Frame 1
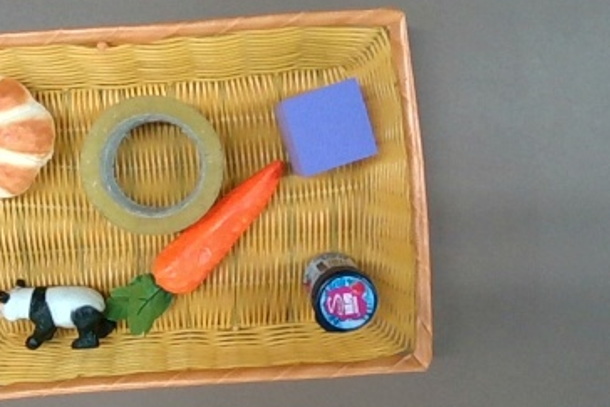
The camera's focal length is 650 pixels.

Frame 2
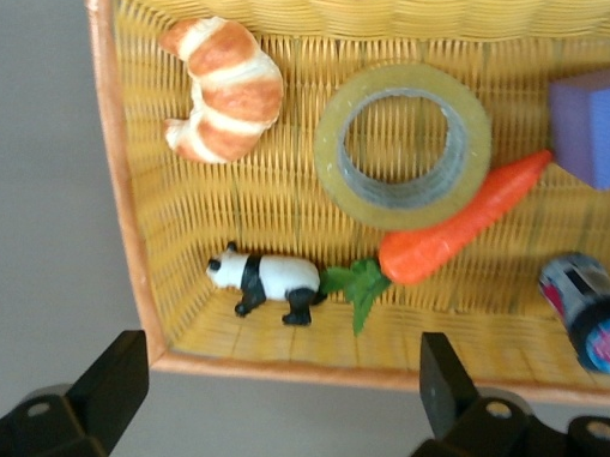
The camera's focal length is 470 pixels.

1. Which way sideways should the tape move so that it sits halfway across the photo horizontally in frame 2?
left
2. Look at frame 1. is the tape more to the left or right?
left
